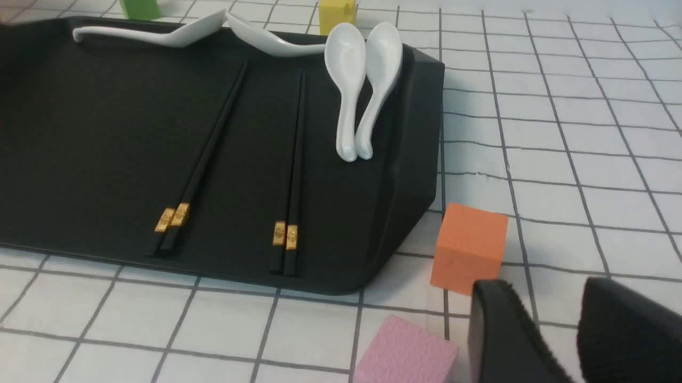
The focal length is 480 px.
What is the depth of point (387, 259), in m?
0.274
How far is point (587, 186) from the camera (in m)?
0.336
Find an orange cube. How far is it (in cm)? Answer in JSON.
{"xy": [470, 246], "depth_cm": 24.7}
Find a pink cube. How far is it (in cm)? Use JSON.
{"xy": [408, 357], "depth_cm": 20.9}
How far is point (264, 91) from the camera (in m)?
0.424
